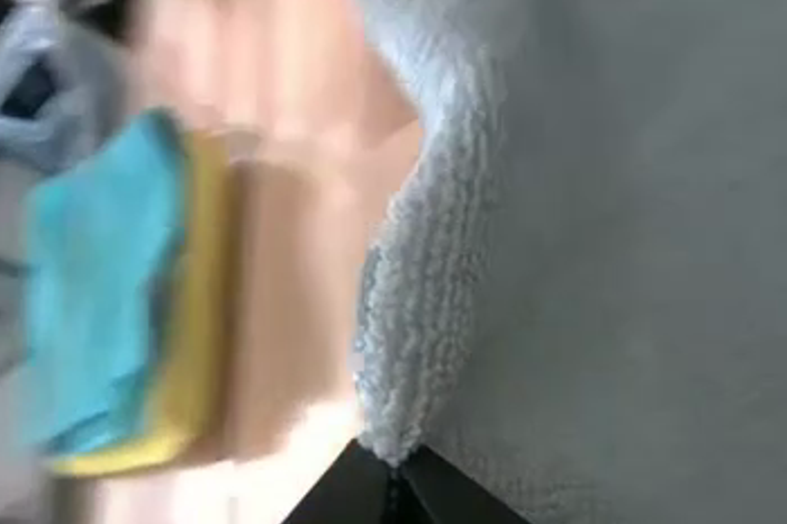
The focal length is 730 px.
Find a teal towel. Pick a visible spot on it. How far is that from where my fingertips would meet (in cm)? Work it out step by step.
Where the fingertips would meet: at (401, 477), depth ~ 11.0 cm
Teal towel: at (106, 210), depth ~ 35.0 cm
Forward = object depth - fingertip depth = 35.0 - 11.0 = 24.0 cm
Right of the fingertips ~ -11.9 cm
Down from the fingertips ~ -8.6 cm
Distance = sqrt(forward**2 + right**2 + down**2) = sqrt(24.0**2 + (-11.9)**2 + (-8.6)**2) = 28.1 cm
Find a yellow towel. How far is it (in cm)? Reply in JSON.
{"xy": [181, 410], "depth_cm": 30.8}
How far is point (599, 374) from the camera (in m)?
0.128
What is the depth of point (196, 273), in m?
0.319
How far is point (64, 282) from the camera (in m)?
0.374
